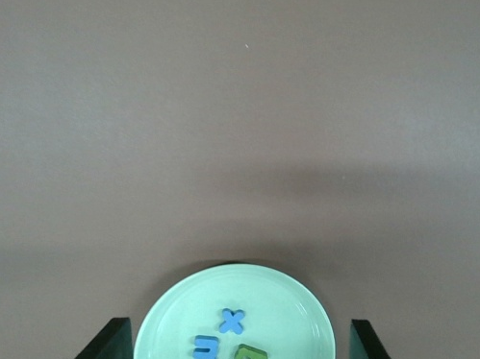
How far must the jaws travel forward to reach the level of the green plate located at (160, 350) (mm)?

206

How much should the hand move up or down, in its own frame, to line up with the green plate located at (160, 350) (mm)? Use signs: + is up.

-111

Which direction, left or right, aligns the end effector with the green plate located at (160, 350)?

left

